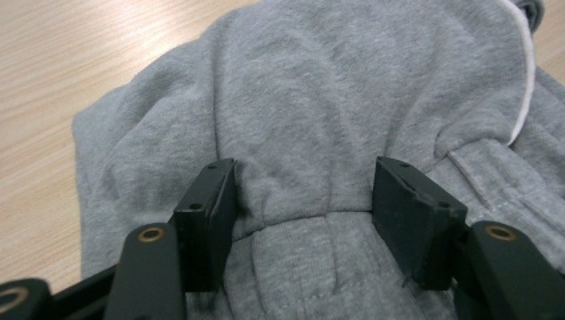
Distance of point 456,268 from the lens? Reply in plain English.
Point 456,268 appears at a camera distance of 6.8 cm.
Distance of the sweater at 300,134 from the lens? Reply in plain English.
The sweater at 300,134 appears at a camera distance of 10.1 cm.
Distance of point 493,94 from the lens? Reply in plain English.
Point 493,94 appears at a camera distance of 10.4 cm.
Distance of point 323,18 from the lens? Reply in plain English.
Point 323,18 appears at a camera distance of 13.1 cm.
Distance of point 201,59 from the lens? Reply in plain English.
Point 201,59 appears at a camera distance of 12.4 cm.
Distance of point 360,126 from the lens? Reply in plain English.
Point 360,126 appears at a camera distance of 10.4 cm.
